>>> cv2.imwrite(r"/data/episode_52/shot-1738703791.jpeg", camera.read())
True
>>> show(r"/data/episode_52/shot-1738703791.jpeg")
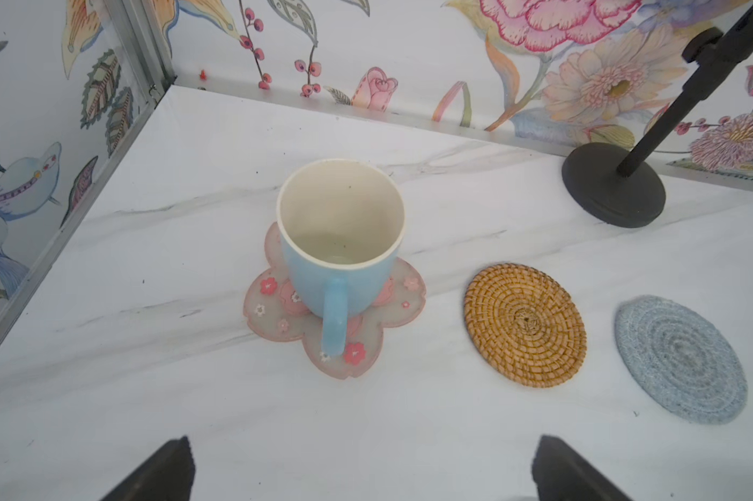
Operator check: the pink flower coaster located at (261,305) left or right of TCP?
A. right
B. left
B. left
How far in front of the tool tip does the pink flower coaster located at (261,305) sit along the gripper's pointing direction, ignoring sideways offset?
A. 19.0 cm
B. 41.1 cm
A. 19.0 cm
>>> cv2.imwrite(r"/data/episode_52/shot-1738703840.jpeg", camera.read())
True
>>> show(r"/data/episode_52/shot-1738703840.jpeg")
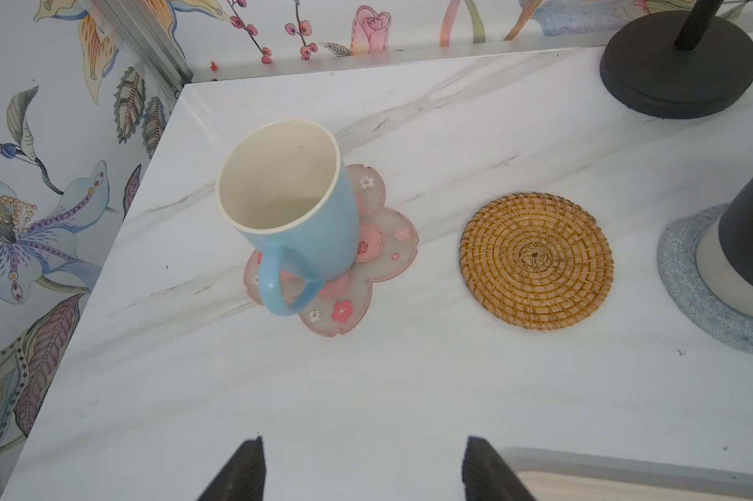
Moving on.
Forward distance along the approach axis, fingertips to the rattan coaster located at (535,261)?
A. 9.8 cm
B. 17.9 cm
B. 17.9 cm
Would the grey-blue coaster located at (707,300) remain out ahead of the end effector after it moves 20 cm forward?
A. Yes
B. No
B. No
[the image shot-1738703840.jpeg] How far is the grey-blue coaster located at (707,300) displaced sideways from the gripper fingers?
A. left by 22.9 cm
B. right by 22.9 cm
B. right by 22.9 cm
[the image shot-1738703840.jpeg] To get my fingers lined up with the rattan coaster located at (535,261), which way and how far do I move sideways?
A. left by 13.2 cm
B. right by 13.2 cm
B. right by 13.2 cm
